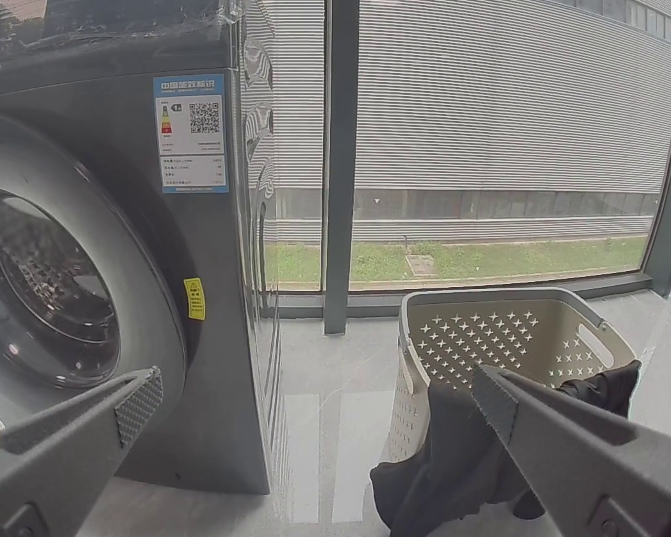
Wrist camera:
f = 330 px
> Say whether the point at (430, 286) is located less than 200 centimetres from the camera that shot this. Write 1 for yes and 0 for no.
1
> Say whether the point at (595, 376) is located less than 78 centimetres from the camera that shot this. Write 1 for yes and 0 for no.
1
> Say whether the point at (140, 90) is located less than 50 centimetres from the camera that shot this. Write 1 for yes and 0 for no.
1
> Say whether the point at (265, 392) is located less than 110 centimetres from the camera that shot this. Write 1 for yes and 0 for no.
1
> Say whether the point at (370, 464) is located less than 200 centimetres from the camera that shot this. Write 1 for yes and 0 for no.
1
